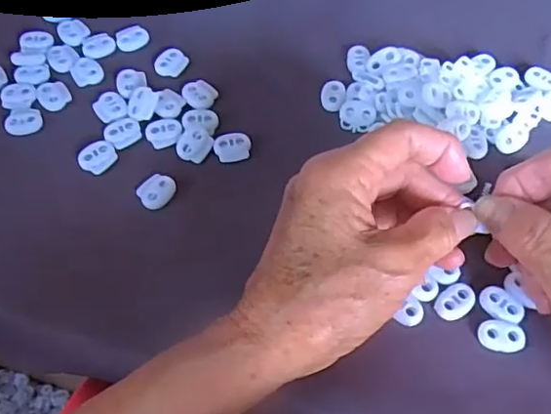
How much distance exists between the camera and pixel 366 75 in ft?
1.227

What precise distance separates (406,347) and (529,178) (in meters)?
0.101

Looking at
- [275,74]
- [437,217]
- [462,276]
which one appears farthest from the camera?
[275,74]

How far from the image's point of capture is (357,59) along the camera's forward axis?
385 mm

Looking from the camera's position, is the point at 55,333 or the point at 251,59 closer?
the point at 55,333

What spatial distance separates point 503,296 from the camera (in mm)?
304

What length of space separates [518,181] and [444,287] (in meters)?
0.073

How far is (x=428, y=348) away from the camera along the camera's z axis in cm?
29.4

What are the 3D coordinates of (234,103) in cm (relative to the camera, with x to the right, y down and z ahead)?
(-2.6, -6.6, 36.8)

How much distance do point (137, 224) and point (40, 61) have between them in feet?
0.465

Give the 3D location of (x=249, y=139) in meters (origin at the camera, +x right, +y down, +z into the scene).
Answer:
(-0.016, -0.042, 0.353)

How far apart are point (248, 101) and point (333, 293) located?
0.606 ft

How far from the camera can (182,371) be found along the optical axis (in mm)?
216

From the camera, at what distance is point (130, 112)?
0.361 m

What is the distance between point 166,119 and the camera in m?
0.359

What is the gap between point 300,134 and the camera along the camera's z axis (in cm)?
35.7

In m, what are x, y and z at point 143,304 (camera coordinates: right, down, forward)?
(-0.074, 0.055, 0.322)

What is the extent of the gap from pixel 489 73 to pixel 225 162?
0.182 metres

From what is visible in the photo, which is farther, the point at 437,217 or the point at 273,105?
the point at 273,105

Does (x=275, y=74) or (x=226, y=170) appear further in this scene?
(x=275, y=74)

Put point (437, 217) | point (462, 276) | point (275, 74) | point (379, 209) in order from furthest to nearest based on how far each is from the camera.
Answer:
1. point (275, 74)
2. point (462, 276)
3. point (379, 209)
4. point (437, 217)

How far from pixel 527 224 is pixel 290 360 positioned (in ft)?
0.387

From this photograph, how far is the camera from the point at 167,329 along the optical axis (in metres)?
0.319
